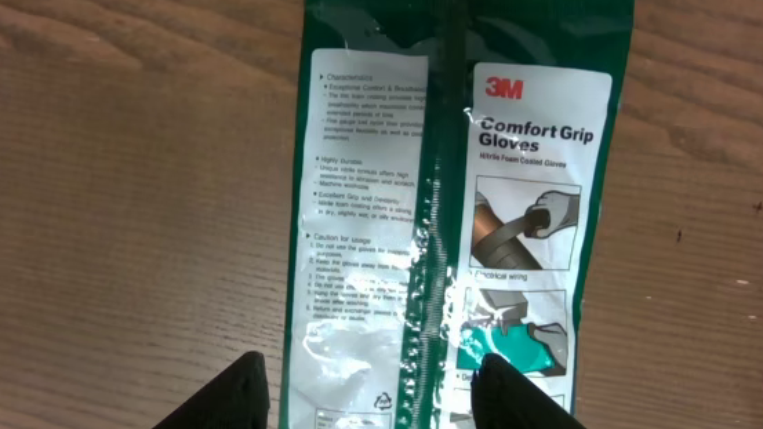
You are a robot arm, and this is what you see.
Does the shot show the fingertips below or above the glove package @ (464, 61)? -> Below.
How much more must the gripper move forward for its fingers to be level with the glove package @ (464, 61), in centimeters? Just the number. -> 12.3
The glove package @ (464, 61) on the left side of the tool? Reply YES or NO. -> NO.
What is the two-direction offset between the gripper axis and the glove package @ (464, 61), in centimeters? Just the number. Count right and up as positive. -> 4.0, 5.0
